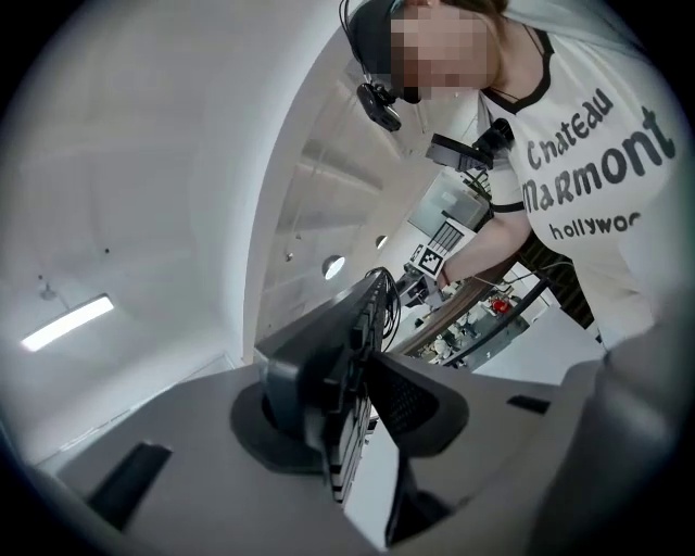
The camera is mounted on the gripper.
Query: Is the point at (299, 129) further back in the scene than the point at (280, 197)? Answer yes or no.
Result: no
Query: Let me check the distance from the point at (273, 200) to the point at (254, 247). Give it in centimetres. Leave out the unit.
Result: 39.8
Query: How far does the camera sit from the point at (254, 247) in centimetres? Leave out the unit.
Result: 119.4
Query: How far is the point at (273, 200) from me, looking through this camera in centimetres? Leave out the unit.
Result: 104.7
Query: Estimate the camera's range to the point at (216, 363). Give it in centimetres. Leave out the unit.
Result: 184.8
